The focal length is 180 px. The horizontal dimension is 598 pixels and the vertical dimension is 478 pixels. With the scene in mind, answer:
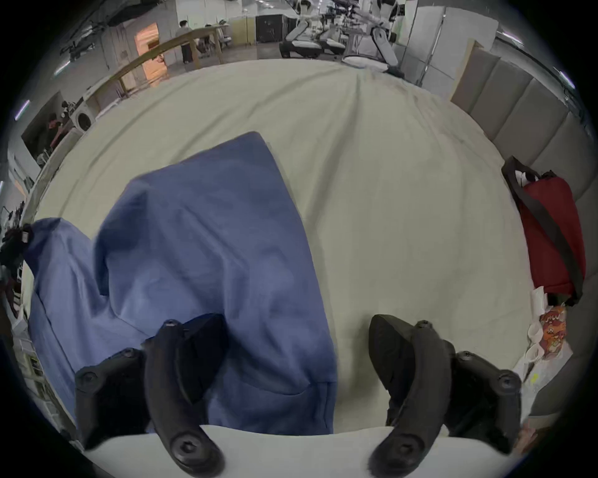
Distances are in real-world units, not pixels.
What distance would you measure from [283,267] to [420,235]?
0.11 metres

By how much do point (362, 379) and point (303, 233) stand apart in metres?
0.10

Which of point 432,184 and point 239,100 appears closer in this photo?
point 432,184

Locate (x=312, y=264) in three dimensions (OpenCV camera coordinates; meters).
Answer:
(0.008, 0.016, 0.108)

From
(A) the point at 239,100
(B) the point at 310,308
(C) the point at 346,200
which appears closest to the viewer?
(B) the point at 310,308

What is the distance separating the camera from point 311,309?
0.10 meters

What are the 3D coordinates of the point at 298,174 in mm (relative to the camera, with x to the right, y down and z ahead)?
(-1, -53, 140)

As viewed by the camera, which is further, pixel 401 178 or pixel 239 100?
pixel 239 100

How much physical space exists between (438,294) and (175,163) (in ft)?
0.89

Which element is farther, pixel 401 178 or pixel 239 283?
pixel 401 178

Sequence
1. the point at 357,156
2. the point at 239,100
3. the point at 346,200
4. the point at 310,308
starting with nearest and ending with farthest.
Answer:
1. the point at 310,308
2. the point at 346,200
3. the point at 357,156
4. the point at 239,100

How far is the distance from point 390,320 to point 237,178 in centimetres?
14.2

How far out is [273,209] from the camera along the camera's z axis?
0.399 ft

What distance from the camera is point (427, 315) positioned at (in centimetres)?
9.6

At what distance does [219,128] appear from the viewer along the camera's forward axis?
6.77 inches

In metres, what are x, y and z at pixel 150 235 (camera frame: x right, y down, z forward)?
(-0.119, -0.003, 0.109)

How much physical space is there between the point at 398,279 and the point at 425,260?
3.2 centimetres

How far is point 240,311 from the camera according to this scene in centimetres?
9.3

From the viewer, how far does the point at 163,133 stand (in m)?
0.18

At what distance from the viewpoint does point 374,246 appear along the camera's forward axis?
116 mm

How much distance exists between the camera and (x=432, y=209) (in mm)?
134

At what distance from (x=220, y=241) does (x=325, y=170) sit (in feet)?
0.34

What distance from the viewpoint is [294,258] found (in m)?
0.11
